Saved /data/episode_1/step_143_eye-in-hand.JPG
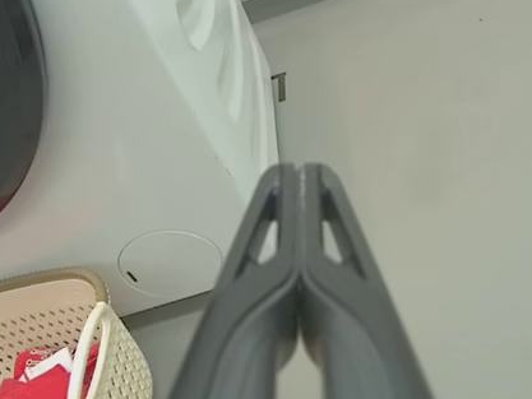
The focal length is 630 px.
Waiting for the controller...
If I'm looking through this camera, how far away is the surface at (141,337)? About 71 centimeters.
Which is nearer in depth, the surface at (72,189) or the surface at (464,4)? The surface at (72,189).
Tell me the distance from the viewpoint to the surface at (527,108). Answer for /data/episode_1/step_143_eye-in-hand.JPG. About 76 centimeters.
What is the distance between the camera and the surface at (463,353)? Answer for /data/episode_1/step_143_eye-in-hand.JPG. About 57 centimeters.
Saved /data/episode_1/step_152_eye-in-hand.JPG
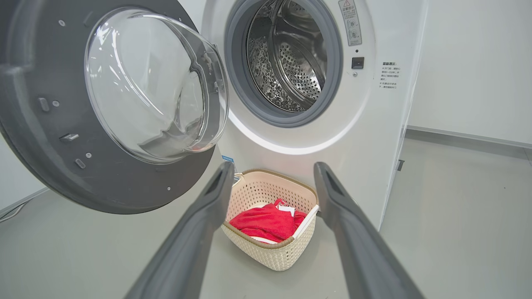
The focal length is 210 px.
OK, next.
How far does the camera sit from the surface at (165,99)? About 33 centimeters.
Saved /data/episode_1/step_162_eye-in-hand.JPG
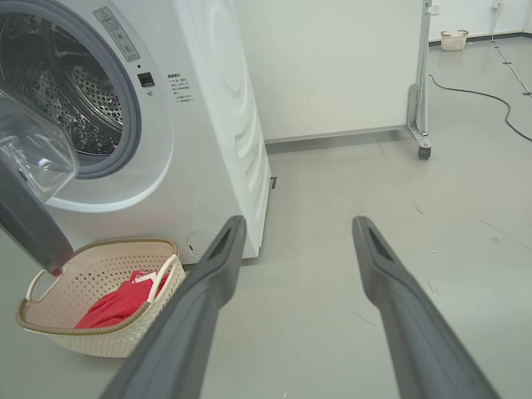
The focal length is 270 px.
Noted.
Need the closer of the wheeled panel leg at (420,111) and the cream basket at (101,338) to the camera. The cream basket.
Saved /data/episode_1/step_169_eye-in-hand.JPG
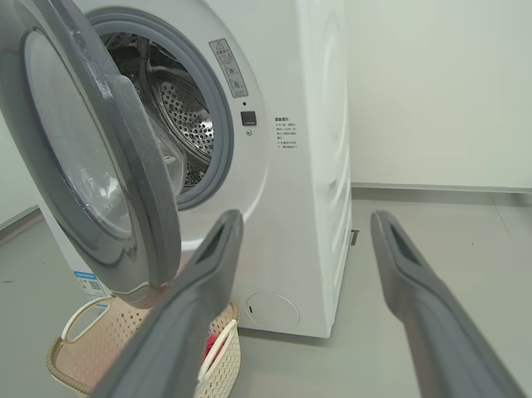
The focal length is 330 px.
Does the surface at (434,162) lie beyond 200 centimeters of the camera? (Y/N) N.
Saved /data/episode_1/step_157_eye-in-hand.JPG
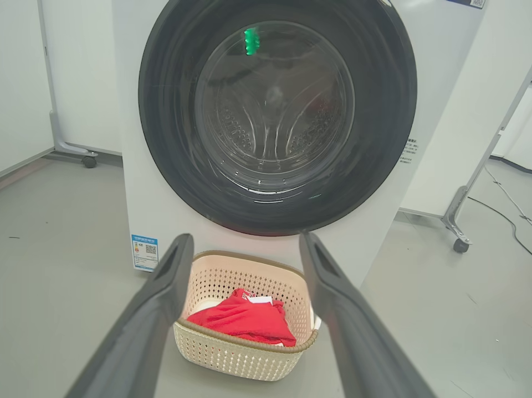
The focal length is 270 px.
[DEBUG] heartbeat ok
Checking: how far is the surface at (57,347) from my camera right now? About 47 centimeters.
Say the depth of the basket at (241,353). About 45 centimeters.
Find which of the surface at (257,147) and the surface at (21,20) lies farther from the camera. The surface at (21,20).
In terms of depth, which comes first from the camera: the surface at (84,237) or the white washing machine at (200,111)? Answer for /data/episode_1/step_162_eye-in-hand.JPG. The white washing machine at (200,111).
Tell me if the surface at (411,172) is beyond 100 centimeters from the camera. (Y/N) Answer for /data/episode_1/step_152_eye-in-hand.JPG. N.
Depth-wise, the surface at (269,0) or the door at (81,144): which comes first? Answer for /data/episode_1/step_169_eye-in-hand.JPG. The surface at (269,0).
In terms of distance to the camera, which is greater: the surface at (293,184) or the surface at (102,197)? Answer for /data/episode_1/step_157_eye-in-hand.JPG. The surface at (102,197).
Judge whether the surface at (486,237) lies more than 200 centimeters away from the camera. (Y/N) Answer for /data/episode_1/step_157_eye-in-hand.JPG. N.
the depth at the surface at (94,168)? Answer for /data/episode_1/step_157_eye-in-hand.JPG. About 112 centimeters.
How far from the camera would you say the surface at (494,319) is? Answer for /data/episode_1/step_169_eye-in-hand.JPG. About 62 centimeters.
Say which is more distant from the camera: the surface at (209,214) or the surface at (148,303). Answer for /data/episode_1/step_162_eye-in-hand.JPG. The surface at (209,214).
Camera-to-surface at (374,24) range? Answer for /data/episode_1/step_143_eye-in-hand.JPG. About 106 centimeters.
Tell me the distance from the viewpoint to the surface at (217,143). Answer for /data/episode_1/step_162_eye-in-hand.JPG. About 52 centimeters.
